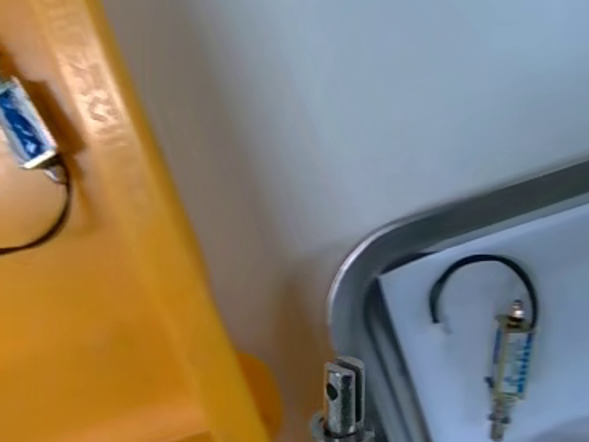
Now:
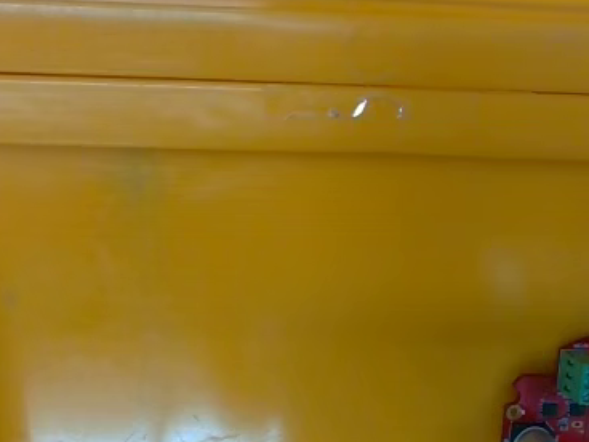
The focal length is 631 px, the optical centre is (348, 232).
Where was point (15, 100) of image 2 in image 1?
out of view
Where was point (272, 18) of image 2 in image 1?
out of view
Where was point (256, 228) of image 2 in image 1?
out of view
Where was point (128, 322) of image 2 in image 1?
out of view
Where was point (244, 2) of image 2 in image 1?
out of view
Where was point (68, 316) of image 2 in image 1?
out of view
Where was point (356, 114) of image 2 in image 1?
out of view
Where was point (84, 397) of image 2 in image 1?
out of view
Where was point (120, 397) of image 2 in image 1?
out of view
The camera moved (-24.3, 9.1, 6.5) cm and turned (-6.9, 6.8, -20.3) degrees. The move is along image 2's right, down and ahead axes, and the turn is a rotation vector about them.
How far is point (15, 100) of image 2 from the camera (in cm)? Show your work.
Match in image 1: out of view, so can't triangulate
Estimated depth: about 13.6 cm
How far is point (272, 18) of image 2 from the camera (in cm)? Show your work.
Match in image 1: out of view, so can't triangulate
Estimated depth: about 18.9 cm
